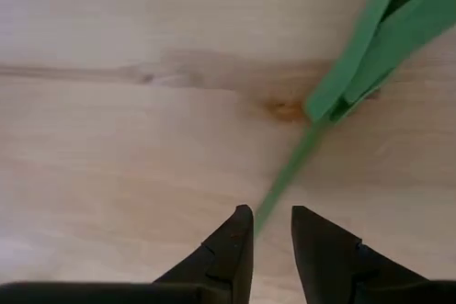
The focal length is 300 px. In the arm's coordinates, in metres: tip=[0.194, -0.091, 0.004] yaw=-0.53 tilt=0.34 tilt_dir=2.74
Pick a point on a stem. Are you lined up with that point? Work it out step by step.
Stem: pixel (290, 165)
Going straight down, the gripper lands at: (290, 195)
Offset right in the picture ≈ -0.001 m
Offset up in the picture ≈ 0.013 m
Picture right, in the arm's axes = (cos(yaw), sin(yaw)) = (cos(-0.53), sin(-0.53)) = (0.863, -0.506)
Picture up, in the arm's axes = (-sin(yaw), cos(yaw)) = (0.506, 0.863)
Move = offset right × picture right + offset up × picture up = -0.001 × (0.863, -0.506) + 0.013 × (0.506, 0.863) = (0.006, 0.012) m
New position = tip + move = (0.194, -0.091) + (0.006, 0.012) = (0.200, -0.079) m
Length of the move = √(0.006² + 0.012²) = 0.013 m
Lined up (within 0.02 m)? 0.013 < 0.02, so yes
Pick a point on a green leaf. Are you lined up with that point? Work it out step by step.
Green leaf: pixel (386, 41)
Going straight down, the gripper lands at: (290, 195)
Offset right in the picture ≈ 0.029 m
Offset up in the picture ≈ 0.060 m
Picture right, in the arm's axes = (cos(yaw), sin(yaw)) = (cos(-0.53), sin(-0.53)) = (0.863, -0.506)
Picture up, in the arm's axes = (-sin(yaw), cos(yaw)) = (0.506, 0.863)
Move = offset right × picture right + offset up × picture up = 0.029 × (0.863, -0.506) + 0.060 × (0.506, 0.863) = (0.055, 0.037) m
New position = tip + move = (0.194, -0.091) + (0.055, 0.037) = (0.249, -0.054) m
Length of the move = √(0.055² + 0.037²) = 0.066 m
Lined up (within 0.02 m)? 0.066 ≥ 0.02, so no
